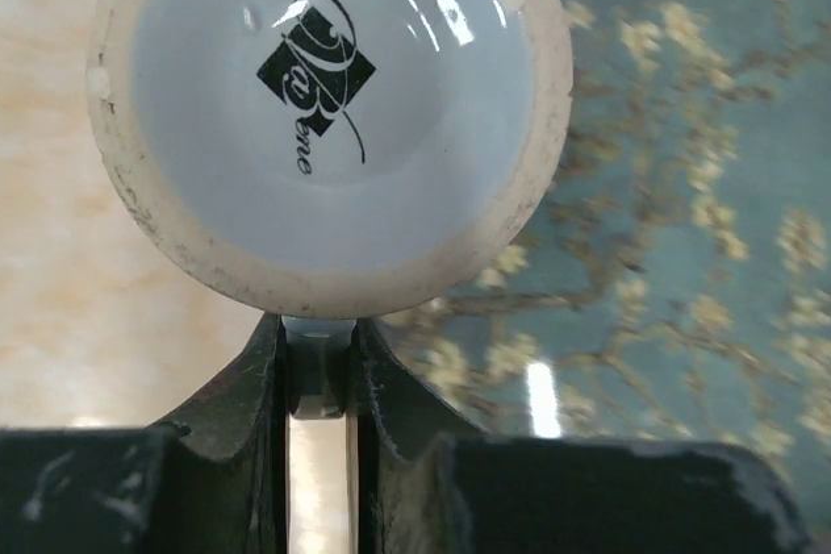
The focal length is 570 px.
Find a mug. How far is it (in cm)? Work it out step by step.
Pixel: (328, 107)
Edges: (92, 120), (567, 120)
Size in pixels = 567 − 92 = 475 px
Actual size ≈ 7.0 cm
Depth = focal length × actual size / size in pixels = 570 × 7.0 / 475 = 8.4 cm
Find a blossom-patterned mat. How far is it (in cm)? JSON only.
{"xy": [729, 186], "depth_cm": 29.2}
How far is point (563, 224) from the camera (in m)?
0.298
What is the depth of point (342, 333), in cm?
11.1
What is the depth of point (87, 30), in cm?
35.2
